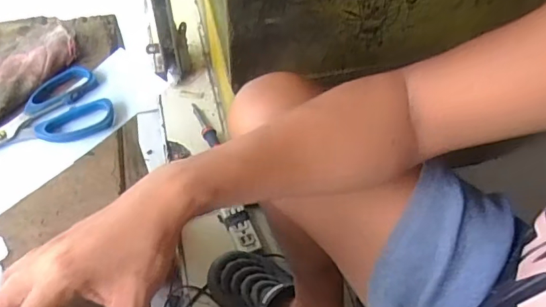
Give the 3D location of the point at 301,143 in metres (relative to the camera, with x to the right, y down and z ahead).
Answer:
(0.020, -0.008, 0.393)

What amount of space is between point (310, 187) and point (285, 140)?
45mm

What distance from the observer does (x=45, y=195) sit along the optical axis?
0.416 meters

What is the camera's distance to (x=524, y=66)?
337mm

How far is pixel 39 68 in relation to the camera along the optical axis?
0.486 metres

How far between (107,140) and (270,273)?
44.7cm

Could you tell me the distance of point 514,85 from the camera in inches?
13.79

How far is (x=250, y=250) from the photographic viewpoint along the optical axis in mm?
901

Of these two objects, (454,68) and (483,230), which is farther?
(483,230)

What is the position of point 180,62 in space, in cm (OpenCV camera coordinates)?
(-22.6, -22.2, 116.6)

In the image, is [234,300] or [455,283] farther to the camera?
[234,300]

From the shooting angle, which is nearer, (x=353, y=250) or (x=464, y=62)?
(x=464, y=62)

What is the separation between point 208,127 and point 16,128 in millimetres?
635

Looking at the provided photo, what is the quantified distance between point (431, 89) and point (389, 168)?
0.235 ft

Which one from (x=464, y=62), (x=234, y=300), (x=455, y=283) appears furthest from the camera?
(x=234, y=300)

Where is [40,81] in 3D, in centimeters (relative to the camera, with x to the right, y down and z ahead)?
(-24.2, -7.5, 48.1)

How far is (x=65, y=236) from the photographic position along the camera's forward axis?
0.319 metres

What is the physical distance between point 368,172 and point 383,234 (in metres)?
0.089

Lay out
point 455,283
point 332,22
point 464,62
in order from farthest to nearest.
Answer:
point 332,22
point 455,283
point 464,62

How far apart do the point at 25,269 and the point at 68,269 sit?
0.137ft

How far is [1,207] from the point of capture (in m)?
0.408

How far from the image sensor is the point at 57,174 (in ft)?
1.413

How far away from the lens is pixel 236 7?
0.570 m
